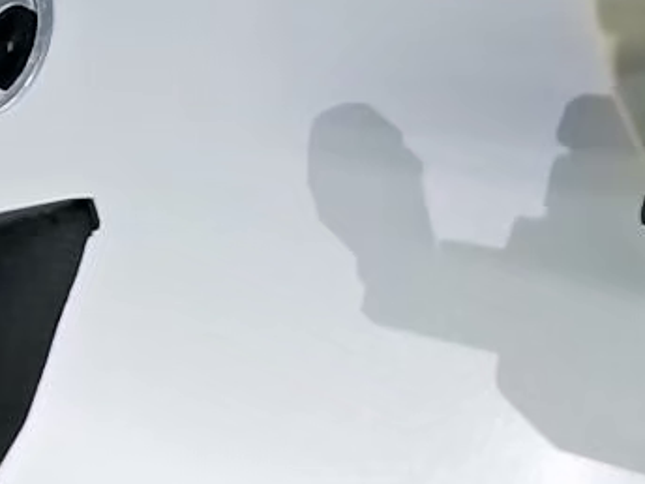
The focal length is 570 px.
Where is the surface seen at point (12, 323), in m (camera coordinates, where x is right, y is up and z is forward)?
(-0.043, -0.011, 0.089)

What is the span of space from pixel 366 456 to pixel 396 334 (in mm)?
35

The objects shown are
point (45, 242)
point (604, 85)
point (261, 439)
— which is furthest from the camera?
point (261, 439)

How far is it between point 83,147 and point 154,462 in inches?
4.63

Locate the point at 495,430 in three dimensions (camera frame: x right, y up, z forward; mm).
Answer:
(45, -49, 145)

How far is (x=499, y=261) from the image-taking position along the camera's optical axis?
14.7 centimetres

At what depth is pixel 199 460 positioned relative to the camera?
19.6cm

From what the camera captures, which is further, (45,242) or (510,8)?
(510,8)

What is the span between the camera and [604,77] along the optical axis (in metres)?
0.133

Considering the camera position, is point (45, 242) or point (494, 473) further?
point (494, 473)

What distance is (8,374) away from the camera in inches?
3.48

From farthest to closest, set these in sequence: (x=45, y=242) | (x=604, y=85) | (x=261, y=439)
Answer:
1. (x=261, y=439)
2. (x=604, y=85)
3. (x=45, y=242)

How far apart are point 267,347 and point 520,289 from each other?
82mm

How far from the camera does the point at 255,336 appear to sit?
0.616 ft

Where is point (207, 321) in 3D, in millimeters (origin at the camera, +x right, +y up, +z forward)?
(-37, -26, 198)

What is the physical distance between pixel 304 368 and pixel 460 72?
100 mm

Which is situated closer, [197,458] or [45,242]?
[45,242]

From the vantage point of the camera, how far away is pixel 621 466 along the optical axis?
0.128 m

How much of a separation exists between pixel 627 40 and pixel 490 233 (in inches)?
2.38

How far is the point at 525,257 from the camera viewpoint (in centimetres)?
14.3

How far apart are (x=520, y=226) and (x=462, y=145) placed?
2.8 cm

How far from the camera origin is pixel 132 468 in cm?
20.9

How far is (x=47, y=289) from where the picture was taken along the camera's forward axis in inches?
3.86
